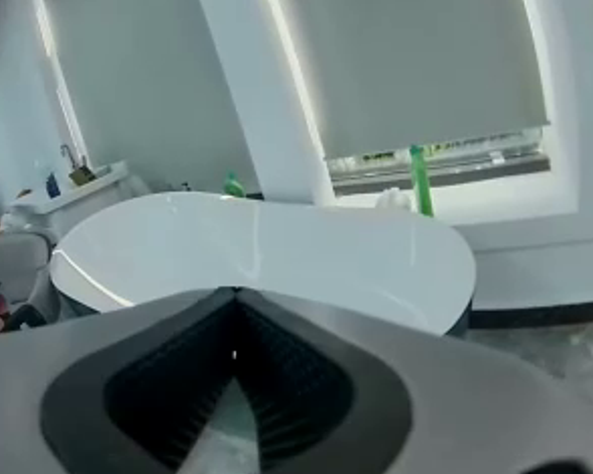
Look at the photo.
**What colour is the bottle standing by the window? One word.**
Green

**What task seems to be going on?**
A gripper seems to be working around a bathtub, perhaps to clean it or tidy up nearby items.

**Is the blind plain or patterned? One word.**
Plain

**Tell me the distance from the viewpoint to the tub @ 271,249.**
1.123 m or so.

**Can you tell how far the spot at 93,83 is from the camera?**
That's 1.375 m.

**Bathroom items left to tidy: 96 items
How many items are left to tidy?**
96 items

